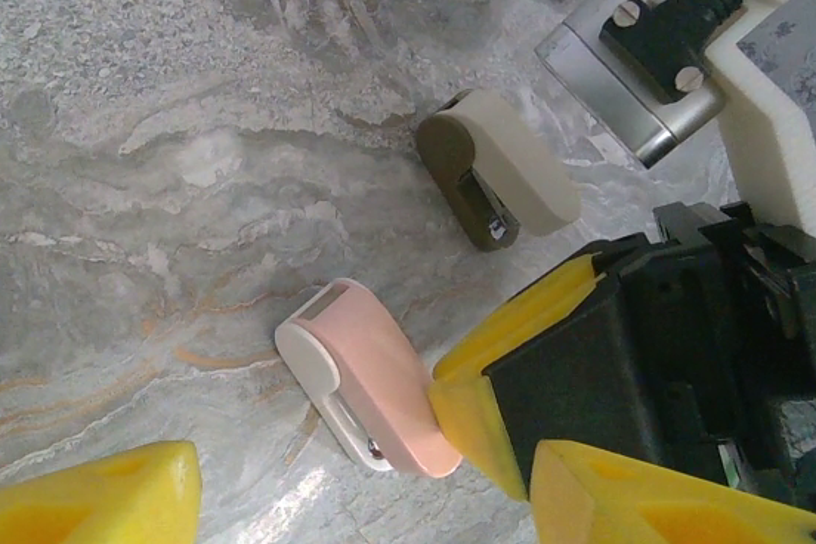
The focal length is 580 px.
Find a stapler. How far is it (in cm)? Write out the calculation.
Location: (342, 343)
Opposite edges: (311, 299), (431, 477)
Size in pixels = sqrt((431 - 311)^2 + (477 - 299)^2) = 215 px
Physical size: about 6.4 cm
Depth = focal length * physical size / size in pixels = 580 * 6.4 / 215 = 17.3 cm
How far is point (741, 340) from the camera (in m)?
0.12
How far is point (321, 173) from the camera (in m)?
0.21
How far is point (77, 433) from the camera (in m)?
0.15
